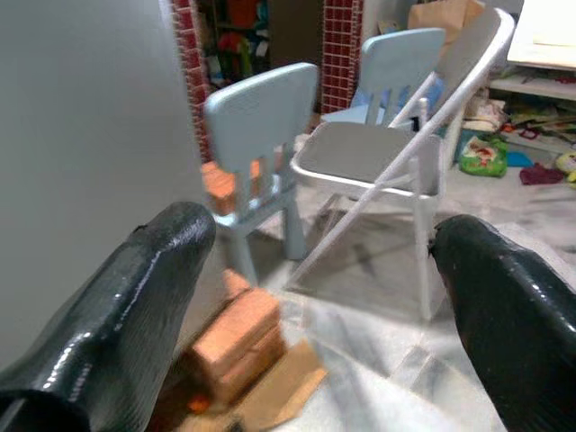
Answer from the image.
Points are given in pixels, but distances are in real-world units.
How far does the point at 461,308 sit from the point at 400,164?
0.72 m
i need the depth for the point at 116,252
0.07 m
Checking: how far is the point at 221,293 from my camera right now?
0.81 m
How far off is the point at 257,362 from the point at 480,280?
0.84 m
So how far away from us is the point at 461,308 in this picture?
0.09 m
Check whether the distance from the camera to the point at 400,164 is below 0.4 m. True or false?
false
